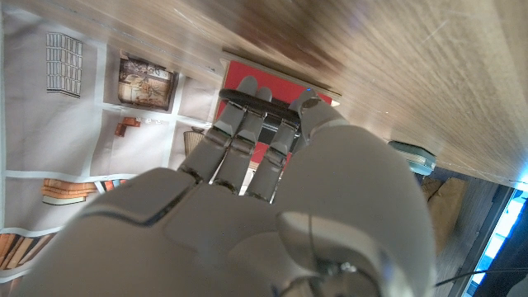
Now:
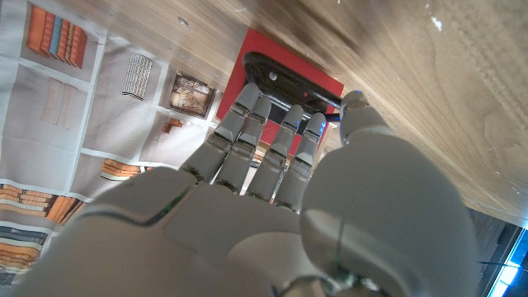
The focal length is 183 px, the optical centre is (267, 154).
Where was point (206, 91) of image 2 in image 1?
[165, 76]
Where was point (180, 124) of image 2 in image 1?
[137, 122]
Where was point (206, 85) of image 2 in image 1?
[164, 68]
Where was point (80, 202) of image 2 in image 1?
[21, 238]
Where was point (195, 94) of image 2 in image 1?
[151, 82]
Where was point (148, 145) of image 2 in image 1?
[99, 155]
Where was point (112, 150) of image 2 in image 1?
[52, 167]
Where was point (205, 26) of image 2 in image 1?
out of view
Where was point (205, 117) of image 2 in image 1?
[168, 110]
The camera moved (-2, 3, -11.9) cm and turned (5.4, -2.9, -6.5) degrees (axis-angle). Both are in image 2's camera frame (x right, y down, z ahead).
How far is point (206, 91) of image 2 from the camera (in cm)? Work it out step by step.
In image 1: (165, 76)
Lens distortion: small, but non-square pixels can throw off triangulation
Depth by eye ≈ 70.8 cm
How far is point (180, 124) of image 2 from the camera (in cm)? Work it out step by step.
In image 1: (137, 122)
Lens distortion: small
Without the rotation = (137, 122) rotated by (-5.4, 2.9, 6.5) degrees = (155, 127)
Disparity in x = 155 - 180 = -25 px
Pixels from centre = 155 - 267 = -112 px
Depth = (focal length * move right - pixels from centre * move ahead) / disparity = (183 * (-2) - (-112) * (-11.9)) / (-25) = (-366 - 1332.8) / (-25) = -1698.8 / (-25) = 68.0 cm
